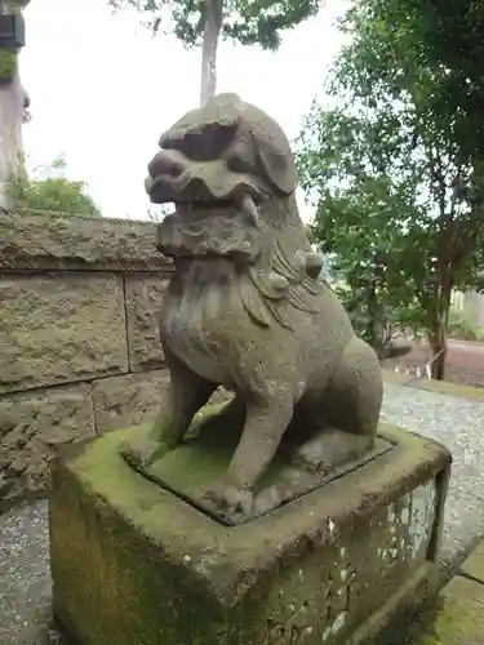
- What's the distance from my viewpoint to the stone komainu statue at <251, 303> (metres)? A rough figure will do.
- Looks like 1.24m.
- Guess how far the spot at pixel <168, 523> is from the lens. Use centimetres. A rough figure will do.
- About 124cm from the camera.
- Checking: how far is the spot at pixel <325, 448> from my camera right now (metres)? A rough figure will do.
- 1.43m, roughly.
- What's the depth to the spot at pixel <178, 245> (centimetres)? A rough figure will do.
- It's 125cm away.
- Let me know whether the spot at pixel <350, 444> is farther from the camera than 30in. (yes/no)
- Yes.
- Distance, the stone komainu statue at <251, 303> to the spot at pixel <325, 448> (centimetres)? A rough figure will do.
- It comes to 38cm.
